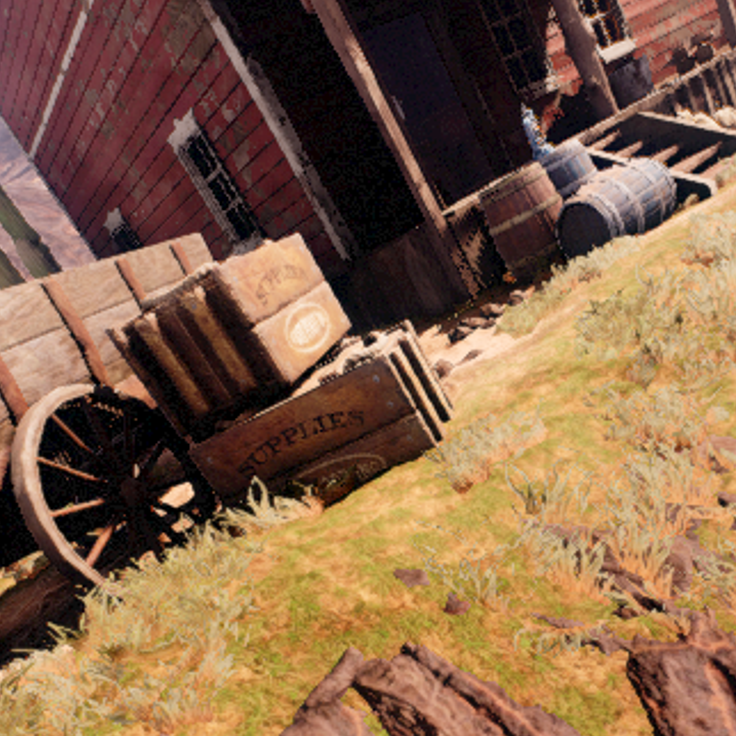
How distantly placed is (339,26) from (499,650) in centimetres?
628

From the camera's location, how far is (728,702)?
179cm

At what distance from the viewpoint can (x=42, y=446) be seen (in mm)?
3696

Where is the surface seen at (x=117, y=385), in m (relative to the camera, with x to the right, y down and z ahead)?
(-1.34, 0.14, 4.36)

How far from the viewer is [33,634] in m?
4.55

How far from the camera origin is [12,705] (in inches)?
88.1

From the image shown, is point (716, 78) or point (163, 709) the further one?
point (716, 78)

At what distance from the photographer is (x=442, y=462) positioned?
301 centimetres

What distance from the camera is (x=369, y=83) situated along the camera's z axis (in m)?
7.13

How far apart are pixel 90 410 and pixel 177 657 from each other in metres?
1.85

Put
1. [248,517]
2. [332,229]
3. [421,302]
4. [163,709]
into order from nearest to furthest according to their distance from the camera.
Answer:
[163,709], [248,517], [421,302], [332,229]

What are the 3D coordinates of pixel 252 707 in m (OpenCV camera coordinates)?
(-0.31, 0.92, 1.92)

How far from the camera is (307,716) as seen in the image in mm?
1876

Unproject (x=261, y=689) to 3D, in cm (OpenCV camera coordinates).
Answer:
(-29, 89, 197)

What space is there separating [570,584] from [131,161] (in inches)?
440

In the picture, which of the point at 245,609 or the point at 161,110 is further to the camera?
the point at 161,110

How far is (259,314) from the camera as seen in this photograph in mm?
3557

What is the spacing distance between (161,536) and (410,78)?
17.0 metres

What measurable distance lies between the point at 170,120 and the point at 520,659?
9.81 metres

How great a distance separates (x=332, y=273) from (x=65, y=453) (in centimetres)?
578

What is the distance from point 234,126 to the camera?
9.45m

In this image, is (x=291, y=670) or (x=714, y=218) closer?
(x=291, y=670)

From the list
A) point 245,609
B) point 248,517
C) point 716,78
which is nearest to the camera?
point 245,609
